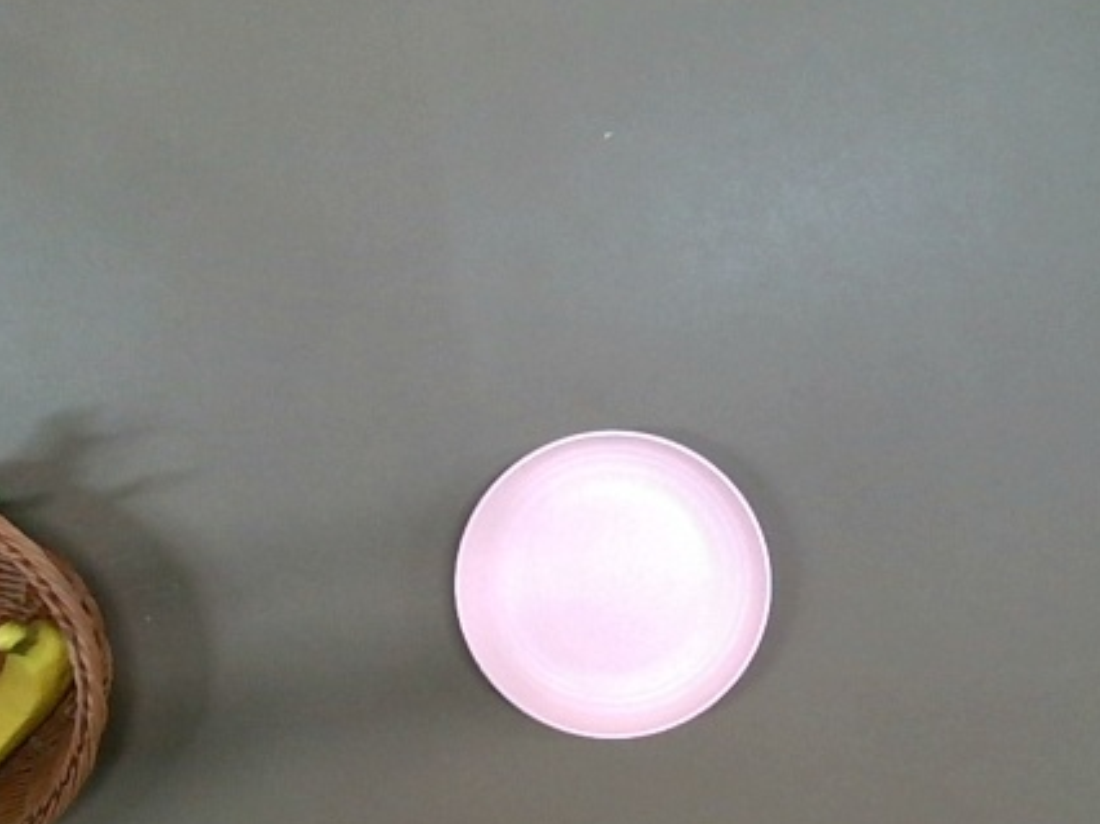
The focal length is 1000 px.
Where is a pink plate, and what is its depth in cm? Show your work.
Pixel: (610, 572)
Opposite edges: (455, 585), (770, 585)
Apparent span = 770 − 455 = 315 px
Physical span ≈ 19.7 cm
Distance = focal length × physical span ÷ apparent span = 1000 × 19.7 ÷ 315 = 62.5 cm
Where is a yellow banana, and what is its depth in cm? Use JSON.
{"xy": [32, 680], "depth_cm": 60.1}
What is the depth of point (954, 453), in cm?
63.2
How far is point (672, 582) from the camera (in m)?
0.64
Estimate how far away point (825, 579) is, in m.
0.65
